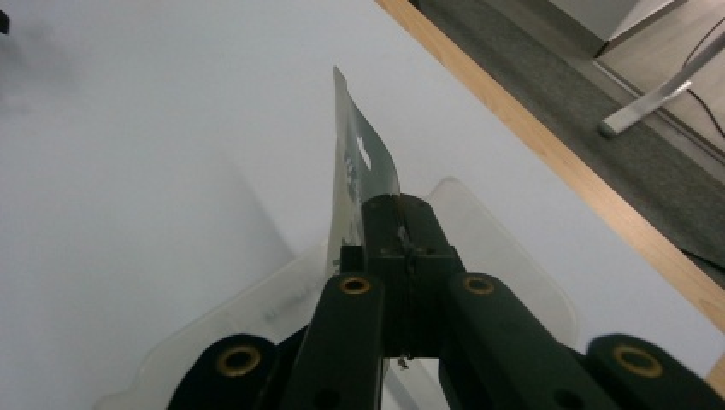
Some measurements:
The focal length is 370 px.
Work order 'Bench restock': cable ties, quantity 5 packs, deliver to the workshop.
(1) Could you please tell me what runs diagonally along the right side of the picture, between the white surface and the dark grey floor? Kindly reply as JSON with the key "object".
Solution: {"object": "wooden table edge"}
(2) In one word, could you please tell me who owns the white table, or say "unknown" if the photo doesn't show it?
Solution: Unknown
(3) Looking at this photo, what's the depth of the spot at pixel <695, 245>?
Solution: 107.9 centimetres
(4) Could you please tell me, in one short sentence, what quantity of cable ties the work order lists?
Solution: The work order lists 5 packs of cable ties.
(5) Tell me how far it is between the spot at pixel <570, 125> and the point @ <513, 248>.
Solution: 119.0 centimetres
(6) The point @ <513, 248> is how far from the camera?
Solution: 26.3 centimetres
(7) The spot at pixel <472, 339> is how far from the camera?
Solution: 6.1 centimetres
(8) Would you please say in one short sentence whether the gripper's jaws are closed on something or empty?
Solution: The jaws are closed on a thin, shiny item.
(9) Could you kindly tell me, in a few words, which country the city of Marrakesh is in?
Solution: It is in Morocco.
